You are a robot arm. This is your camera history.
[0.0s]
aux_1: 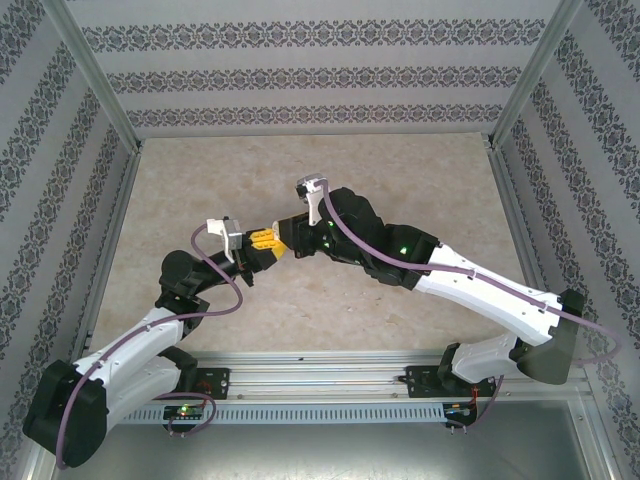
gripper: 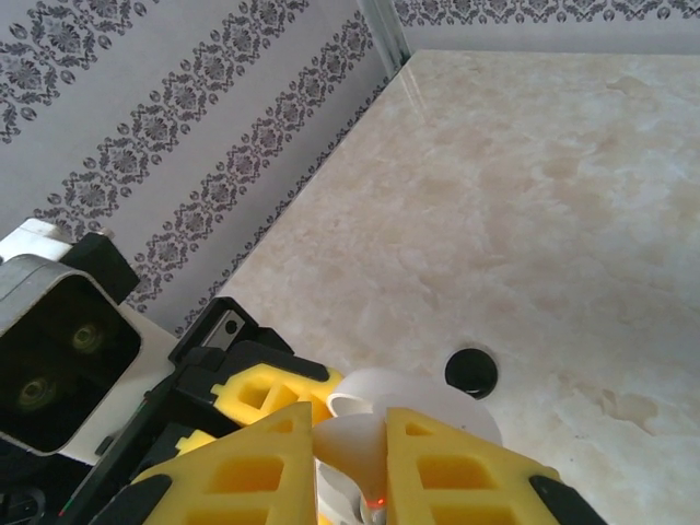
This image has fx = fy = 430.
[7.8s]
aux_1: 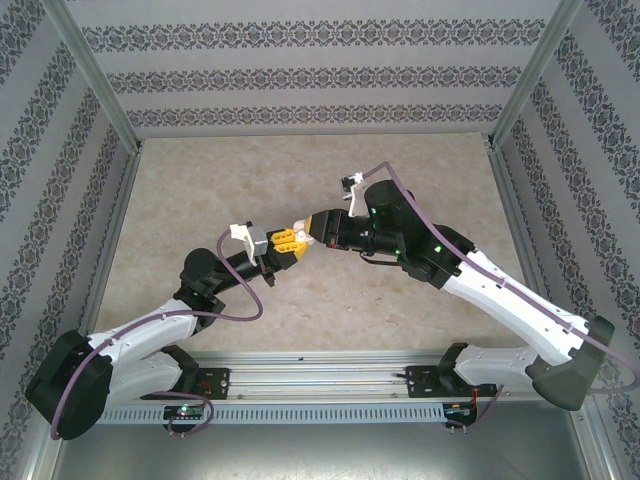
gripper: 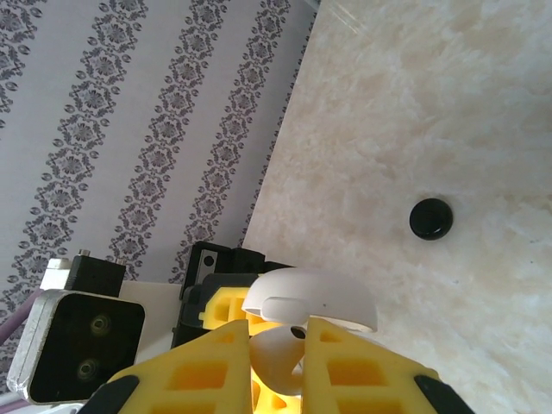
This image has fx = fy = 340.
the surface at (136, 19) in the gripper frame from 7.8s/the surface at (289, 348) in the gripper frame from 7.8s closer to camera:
The surface at (289, 348) in the gripper frame from 7.8s.
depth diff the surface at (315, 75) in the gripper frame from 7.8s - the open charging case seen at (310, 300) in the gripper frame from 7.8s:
575 mm.
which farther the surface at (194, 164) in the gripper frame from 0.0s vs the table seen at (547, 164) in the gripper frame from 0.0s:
The surface at (194, 164) in the gripper frame from 0.0s.
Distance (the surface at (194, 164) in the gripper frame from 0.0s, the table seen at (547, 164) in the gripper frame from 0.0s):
481 mm.
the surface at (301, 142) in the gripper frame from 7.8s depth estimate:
651 mm.
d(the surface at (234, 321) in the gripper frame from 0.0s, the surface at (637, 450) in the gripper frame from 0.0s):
333 mm.
